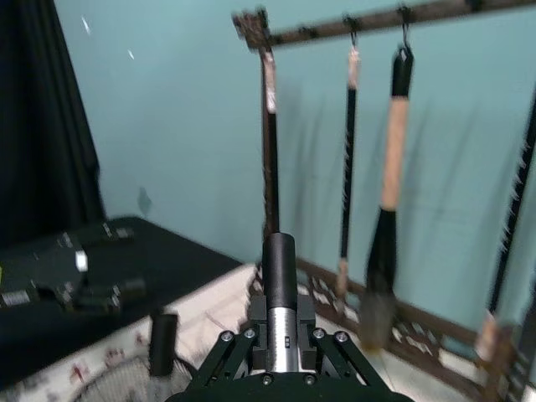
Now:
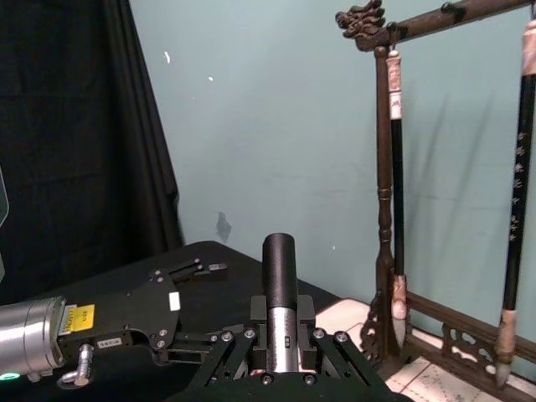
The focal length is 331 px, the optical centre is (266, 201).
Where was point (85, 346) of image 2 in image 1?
out of view
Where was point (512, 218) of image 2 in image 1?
[345, 194]
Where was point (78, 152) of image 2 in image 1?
out of view
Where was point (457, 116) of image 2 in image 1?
[332, 112]
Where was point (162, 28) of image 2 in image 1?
out of view
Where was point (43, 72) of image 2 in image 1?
out of view
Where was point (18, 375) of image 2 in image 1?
out of view
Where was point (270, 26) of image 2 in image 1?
out of view
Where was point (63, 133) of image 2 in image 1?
out of view
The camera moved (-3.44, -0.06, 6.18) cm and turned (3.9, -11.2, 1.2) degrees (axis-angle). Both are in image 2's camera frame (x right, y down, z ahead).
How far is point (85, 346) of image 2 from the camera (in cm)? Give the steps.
Same point in image 1: out of view, so can't triangulate
Depth ≈ 25.9 cm
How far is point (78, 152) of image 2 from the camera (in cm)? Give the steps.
Same point in image 1: out of view, so can't triangulate
Depth ≈ 81.9 cm
